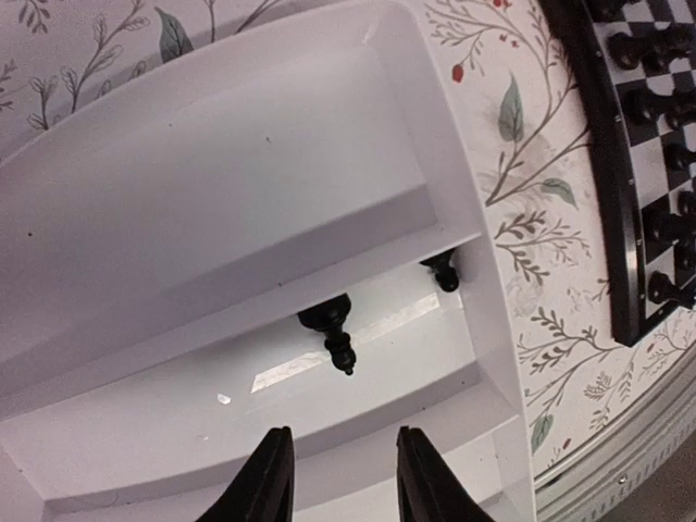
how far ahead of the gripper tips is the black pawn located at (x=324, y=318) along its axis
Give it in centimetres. 4.8 centimetres in the pointing direction.
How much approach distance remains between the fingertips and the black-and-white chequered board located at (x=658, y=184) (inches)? 3.4 inches.
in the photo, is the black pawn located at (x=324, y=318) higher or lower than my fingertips The black pawn located at (x=324, y=318) is higher in the photo.
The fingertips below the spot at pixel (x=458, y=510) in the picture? No.
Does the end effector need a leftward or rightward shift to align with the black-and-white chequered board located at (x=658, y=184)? Right for the black-and-white chequered board located at (x=658, y=184).
